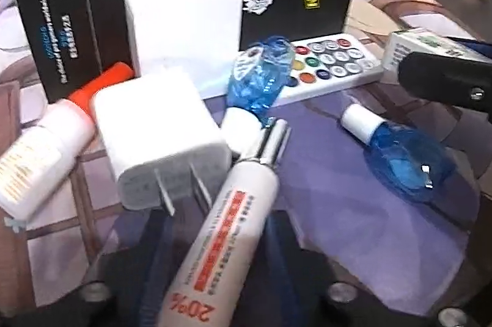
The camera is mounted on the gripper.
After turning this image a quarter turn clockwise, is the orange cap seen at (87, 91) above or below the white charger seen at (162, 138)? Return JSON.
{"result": "above"}
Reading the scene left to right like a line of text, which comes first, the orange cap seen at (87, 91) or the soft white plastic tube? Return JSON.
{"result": "the orange cap"}
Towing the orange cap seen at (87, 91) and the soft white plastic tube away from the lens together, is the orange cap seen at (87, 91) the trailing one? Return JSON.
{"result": "no"}
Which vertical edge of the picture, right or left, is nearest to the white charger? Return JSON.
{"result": "left"}
